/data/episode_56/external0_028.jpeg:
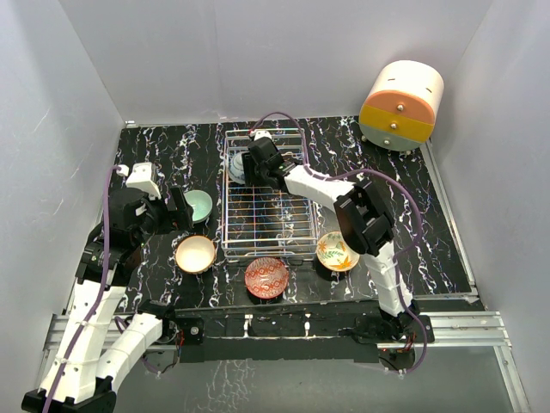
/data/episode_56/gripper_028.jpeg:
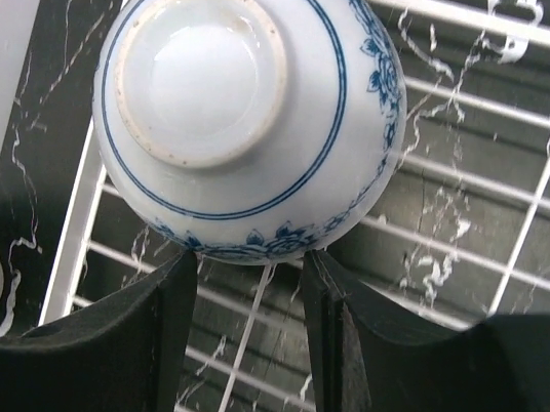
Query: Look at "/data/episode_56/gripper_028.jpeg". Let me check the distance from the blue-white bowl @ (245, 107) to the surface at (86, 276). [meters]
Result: 0.173 metres
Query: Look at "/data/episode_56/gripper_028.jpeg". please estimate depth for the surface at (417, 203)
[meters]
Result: 0.193 metres
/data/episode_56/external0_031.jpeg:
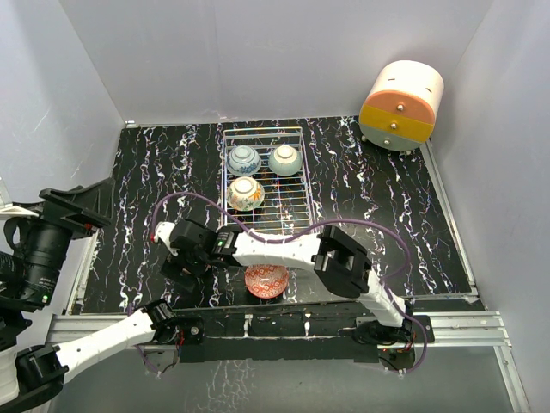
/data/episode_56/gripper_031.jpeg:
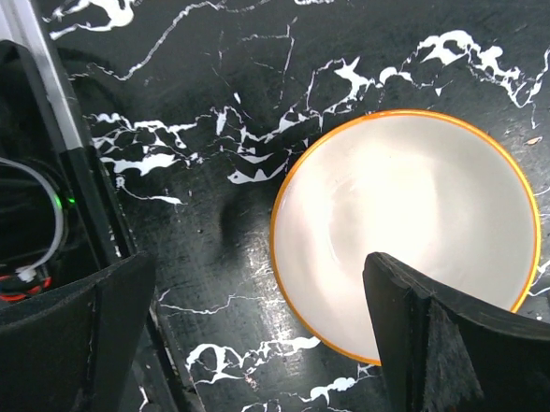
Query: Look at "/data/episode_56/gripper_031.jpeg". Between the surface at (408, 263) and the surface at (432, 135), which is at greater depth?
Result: the surface at (408, 263)
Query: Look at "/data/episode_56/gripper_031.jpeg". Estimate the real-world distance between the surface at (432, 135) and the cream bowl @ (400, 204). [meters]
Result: 0.054 metres
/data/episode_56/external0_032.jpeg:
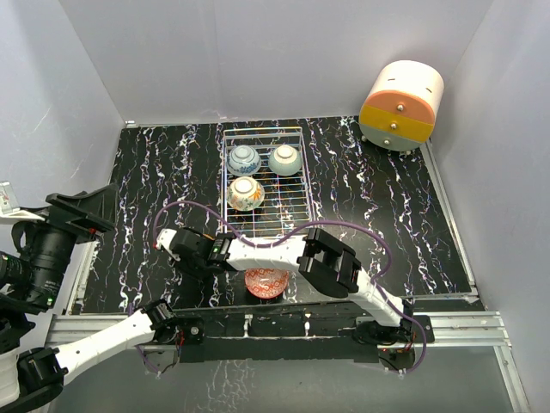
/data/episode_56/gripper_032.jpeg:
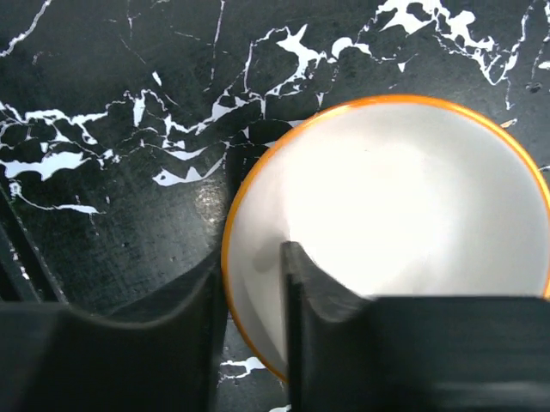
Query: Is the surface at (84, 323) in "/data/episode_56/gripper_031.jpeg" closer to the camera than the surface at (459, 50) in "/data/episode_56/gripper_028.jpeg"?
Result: yes
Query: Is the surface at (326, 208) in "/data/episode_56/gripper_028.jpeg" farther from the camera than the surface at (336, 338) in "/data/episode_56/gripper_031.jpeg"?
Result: no
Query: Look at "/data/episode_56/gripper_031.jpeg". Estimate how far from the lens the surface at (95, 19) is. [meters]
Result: 0.214 metres
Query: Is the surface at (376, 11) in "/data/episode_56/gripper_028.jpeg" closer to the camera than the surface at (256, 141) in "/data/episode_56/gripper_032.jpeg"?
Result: no
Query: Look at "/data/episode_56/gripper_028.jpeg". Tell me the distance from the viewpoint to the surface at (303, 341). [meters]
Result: 0.205 metres
